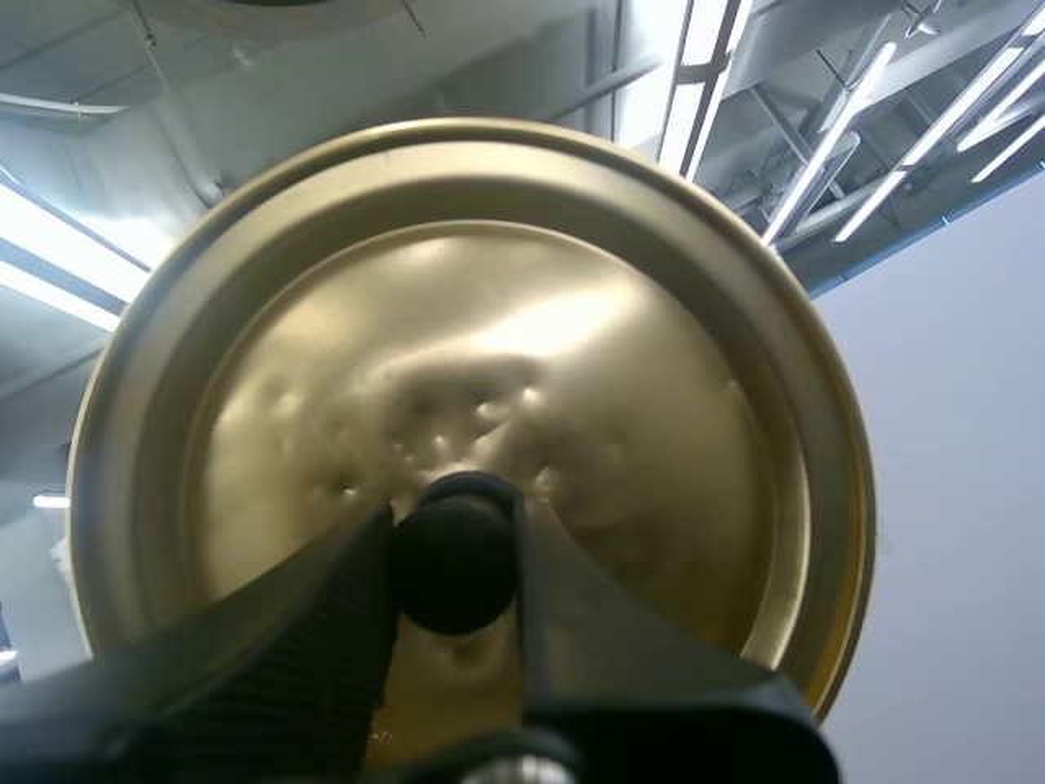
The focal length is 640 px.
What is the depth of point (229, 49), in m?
1.727
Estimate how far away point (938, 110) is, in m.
3.993
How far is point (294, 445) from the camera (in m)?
0.147
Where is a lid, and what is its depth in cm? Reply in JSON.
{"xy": [430, 301], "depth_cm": 14.6}
